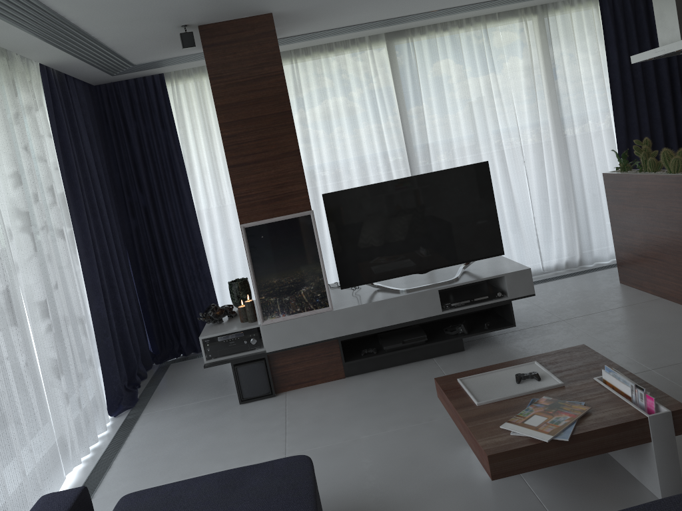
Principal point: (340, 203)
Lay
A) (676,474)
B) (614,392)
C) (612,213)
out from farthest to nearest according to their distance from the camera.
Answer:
(612,213) → (614,392) → (676,474)

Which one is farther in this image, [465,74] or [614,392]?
[465,74]

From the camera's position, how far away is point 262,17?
3.91 metres

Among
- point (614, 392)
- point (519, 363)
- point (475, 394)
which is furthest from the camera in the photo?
point (519, 363)

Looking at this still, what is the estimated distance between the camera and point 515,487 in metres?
2.52

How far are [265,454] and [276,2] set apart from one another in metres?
2.68

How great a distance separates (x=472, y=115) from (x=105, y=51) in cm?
323

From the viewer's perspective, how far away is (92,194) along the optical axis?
4569 mm

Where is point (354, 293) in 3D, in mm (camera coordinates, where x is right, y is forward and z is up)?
(102, 4388, -677)

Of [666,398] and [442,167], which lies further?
[442,167]

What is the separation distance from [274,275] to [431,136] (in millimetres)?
2336

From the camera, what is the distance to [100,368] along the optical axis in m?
4.22

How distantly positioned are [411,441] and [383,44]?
144 inches

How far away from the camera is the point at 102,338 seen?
169 inches

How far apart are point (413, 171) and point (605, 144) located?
1933mm

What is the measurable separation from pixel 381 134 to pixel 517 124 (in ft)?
4.32

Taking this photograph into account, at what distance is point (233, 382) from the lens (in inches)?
176

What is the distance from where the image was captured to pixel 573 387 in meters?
2.58

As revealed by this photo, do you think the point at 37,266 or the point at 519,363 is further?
the point at 37,266

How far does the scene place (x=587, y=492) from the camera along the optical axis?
94.2 inches

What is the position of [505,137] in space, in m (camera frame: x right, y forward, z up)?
(1.58, 5.63, 0.63)

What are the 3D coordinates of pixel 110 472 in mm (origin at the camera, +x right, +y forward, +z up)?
(-1332, 3396, -1554)

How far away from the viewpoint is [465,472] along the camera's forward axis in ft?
8.86
